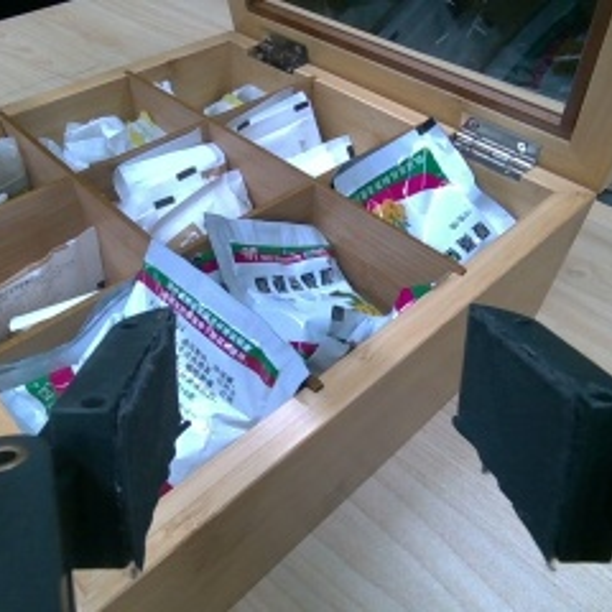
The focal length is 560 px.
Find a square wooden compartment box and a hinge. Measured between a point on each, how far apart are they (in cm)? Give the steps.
Square wooden compartment box: at (253, 501), depth: about 14.3 cm
Hinge: at (488, 144), depth: about 24.2 cm
Offset in the image plane: about 15.8 cm
Depth offset = 24.2 - 14.3 = 9.9 cm
Straight-line distance = sqrt(offset in the image plane^2 + depth offset^2) = sqrt(15.8^2 + 9.9^2) = 18.6 cm
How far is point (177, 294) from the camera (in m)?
0.175
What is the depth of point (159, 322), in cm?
9.4
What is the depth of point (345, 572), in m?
0.191
